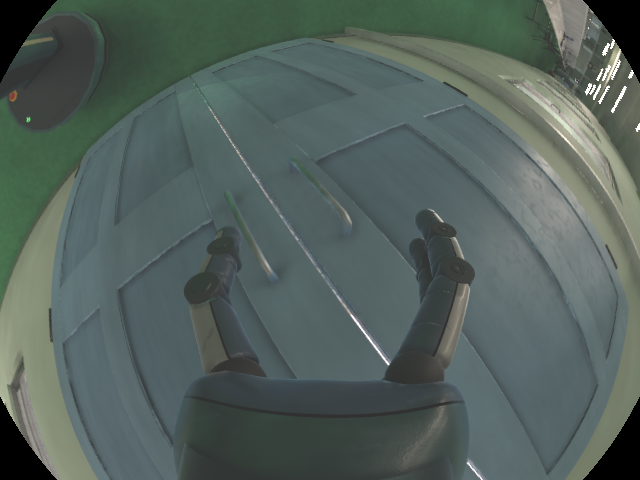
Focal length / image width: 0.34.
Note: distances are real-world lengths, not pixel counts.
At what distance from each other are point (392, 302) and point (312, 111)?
0.41m

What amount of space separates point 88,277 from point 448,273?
58.0 centimetres

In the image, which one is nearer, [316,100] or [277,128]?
[277,128]

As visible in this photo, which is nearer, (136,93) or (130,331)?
(130,331)

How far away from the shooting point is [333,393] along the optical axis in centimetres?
3.6

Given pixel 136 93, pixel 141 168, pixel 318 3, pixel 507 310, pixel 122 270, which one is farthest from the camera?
pixel 318 3

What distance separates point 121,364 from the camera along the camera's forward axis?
192 millimetres

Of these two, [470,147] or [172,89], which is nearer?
[470,147]

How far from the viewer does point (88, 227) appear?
13.15 inches

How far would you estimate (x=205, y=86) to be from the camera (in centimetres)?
59.0

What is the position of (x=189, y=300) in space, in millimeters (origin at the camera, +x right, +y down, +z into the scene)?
(-51, 24, 71)

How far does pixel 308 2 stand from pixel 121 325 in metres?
1.60

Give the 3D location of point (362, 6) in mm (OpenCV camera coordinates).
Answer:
(288, -1582, 806)

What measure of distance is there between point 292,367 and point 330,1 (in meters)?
1.68

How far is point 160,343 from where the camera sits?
0.722 feet

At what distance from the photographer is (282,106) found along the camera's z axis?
447mm

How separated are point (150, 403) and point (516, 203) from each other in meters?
0.70

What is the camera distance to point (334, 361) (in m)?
0.20

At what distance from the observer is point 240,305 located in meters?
0.24

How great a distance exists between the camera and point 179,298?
0.25 metres

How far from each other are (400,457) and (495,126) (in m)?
0.71

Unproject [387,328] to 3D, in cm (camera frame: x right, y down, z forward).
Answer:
(7.5, 9.8, 21.7)

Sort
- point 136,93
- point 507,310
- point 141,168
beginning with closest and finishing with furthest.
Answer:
point 507,310
point 141,168
point 136,93
